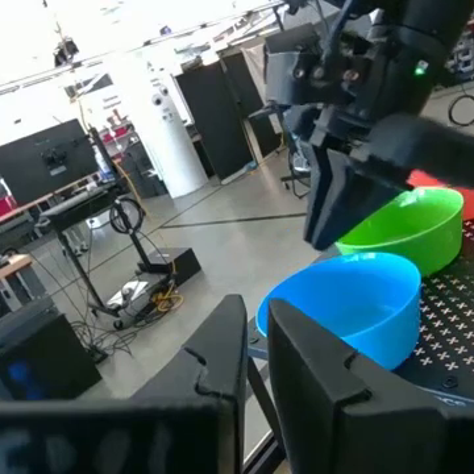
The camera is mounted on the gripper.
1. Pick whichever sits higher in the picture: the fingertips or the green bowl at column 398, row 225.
the green bowl at column 398, row 225
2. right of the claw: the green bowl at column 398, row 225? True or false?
true
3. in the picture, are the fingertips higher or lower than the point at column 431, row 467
higher
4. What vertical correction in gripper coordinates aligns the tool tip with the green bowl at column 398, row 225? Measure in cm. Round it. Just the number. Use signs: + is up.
-8
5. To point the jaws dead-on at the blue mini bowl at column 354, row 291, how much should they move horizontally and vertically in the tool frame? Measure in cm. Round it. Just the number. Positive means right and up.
(10, -10)
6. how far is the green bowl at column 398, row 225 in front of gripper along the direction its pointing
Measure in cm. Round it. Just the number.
32
